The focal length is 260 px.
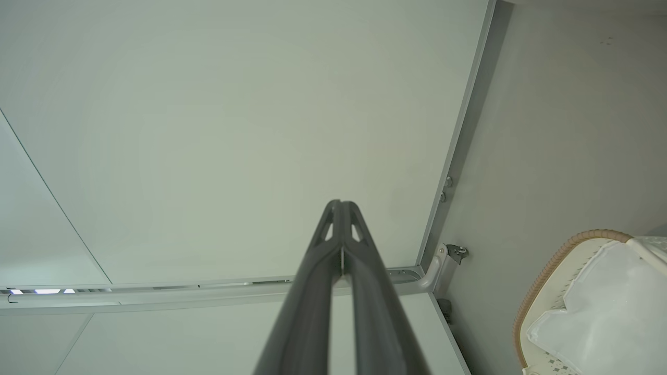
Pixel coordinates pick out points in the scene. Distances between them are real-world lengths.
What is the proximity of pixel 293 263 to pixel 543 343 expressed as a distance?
28.12 inches

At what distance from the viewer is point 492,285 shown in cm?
69.3

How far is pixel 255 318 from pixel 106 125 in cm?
68.1

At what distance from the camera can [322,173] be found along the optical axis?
754 millimetres

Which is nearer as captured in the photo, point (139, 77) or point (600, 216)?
point (600, 216)

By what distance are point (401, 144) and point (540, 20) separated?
1.291 feet

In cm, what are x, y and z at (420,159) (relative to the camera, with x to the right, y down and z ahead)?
(26.1, -8.4, 75.8)

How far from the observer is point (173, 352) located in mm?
714

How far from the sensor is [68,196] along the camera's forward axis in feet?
2.263

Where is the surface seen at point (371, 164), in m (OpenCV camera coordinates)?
(0.116, -0.068, 0.753)

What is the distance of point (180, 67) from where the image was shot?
22.38 inches

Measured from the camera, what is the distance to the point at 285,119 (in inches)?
25.97

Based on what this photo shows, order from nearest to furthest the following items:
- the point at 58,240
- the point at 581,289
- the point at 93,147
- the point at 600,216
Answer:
1. the point at 581,289
2. the point at 600,216
3. the point at 93,147
4. the point at 58,240

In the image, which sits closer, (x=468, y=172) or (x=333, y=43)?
(x=333, y=43)

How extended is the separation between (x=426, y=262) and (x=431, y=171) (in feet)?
1.408

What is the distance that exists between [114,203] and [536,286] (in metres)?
1.005

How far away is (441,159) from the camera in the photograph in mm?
765

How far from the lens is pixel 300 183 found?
0.764 m

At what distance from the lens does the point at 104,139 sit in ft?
2.053

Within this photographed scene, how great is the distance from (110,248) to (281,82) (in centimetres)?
77.4

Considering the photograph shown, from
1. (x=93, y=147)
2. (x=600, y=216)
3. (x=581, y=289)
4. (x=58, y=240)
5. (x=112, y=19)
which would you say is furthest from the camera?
(x=58, y=240)

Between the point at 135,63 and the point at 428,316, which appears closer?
the point at 135,63

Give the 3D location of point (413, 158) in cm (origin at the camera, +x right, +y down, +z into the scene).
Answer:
(24.0, -8.5, 75.5)
